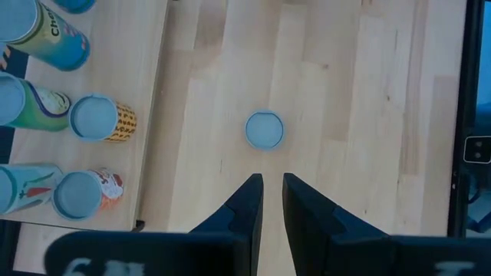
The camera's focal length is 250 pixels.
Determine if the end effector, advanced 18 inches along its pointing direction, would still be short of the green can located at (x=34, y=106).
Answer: No.
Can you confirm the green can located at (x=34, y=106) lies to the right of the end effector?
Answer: No.
